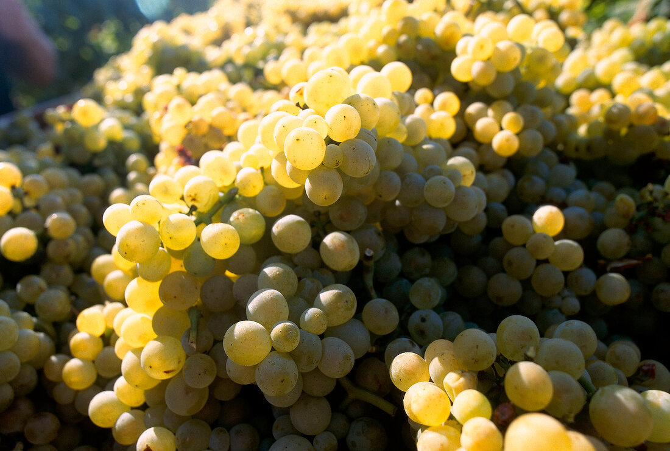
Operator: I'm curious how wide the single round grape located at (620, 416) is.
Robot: The width across the single round grape located at (620, 416) works out to 1.3 cm.
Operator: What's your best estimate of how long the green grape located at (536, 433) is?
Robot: Based on the photo, the length of the green grape located at (536, 433) is estimated at 1.3 cm.
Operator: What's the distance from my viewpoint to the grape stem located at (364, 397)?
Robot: The grape stem located at (364, 397) is at a depth of 15.9 cm.
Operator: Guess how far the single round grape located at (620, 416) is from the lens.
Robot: The single round grape located at (620, 416) appears at a camera distance of 11.8 cm.
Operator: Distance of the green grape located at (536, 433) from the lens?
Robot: The distance from the camera to the green grape located at (536, 433) is 10.5 cm.
